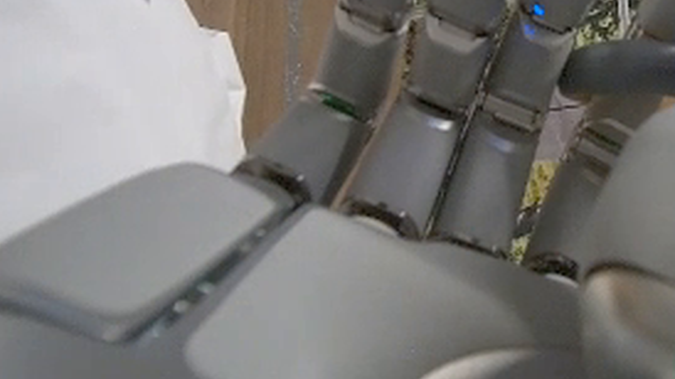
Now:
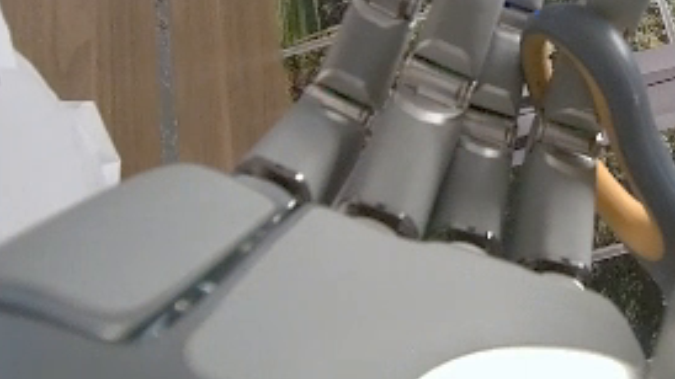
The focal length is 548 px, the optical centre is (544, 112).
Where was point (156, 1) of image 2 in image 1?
out of view
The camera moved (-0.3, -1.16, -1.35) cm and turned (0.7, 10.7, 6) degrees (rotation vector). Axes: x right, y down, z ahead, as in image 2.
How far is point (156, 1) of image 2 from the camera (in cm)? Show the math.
In image 1: out of view, so can't triangulate
Depth by eye ~ 43.6 cm
